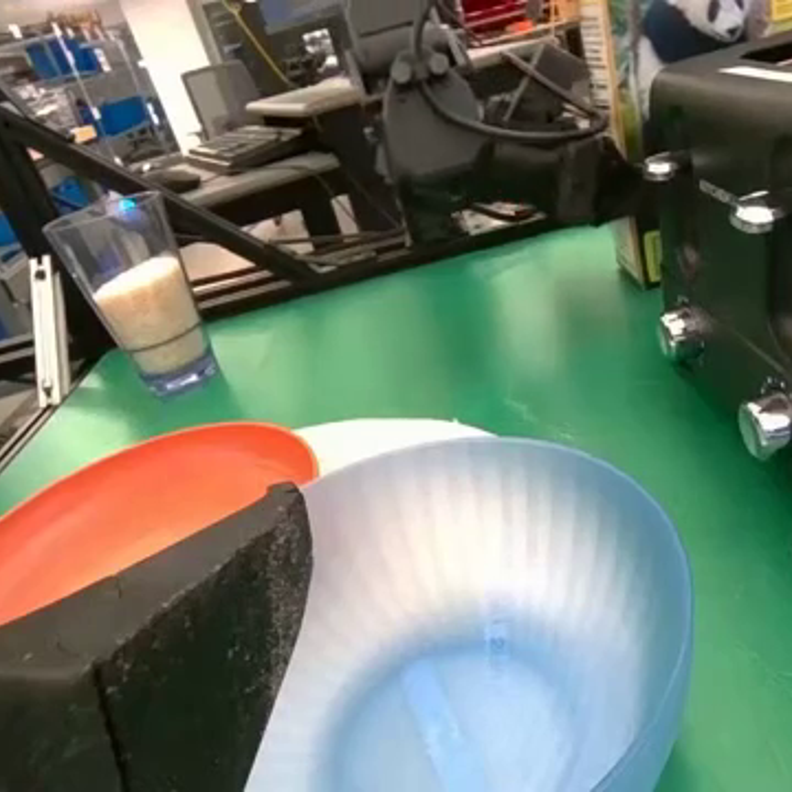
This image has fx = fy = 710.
What lateral and vertical jog brings the TCP onto the line toward the blue bowl located at column 487, row 674 (cm)? left: 0.9 and down: 12.6
How far away along the pointing direction is the blue bowl located at column 487, row 674 from the gripper fingertips (cm)? Leave out the unit. 10.8
